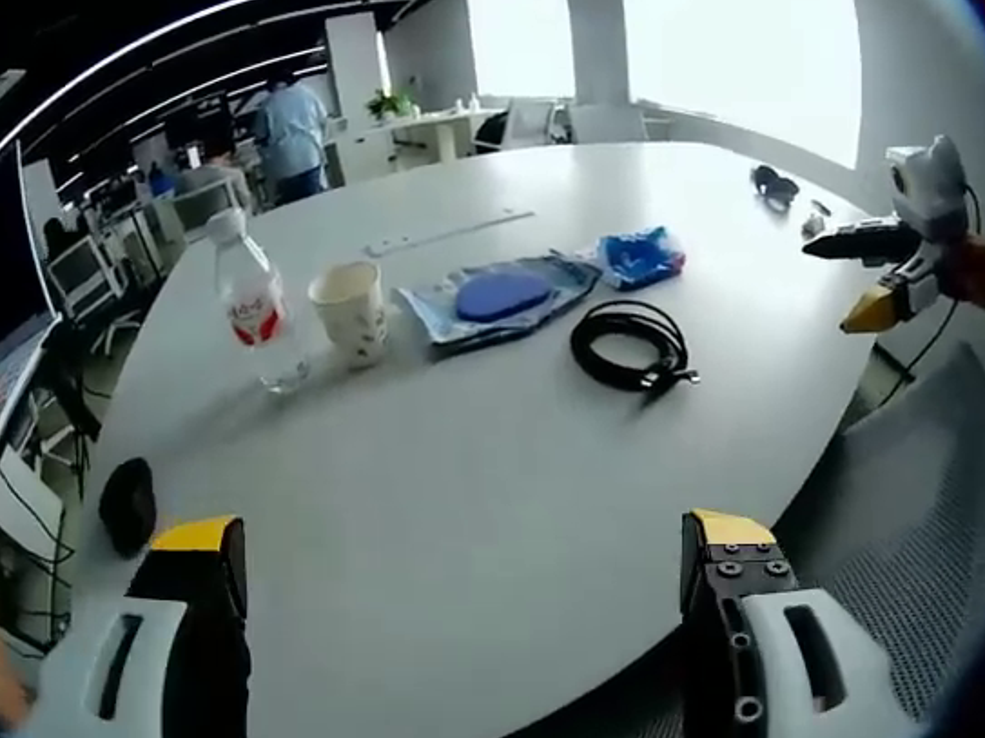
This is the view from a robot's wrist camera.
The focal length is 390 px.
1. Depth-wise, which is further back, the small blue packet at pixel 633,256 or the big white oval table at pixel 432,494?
The small blue packet
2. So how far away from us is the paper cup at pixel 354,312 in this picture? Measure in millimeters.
314 mm
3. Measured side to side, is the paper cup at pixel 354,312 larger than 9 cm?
No
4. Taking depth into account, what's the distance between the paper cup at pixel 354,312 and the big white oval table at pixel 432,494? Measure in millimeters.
161 mm
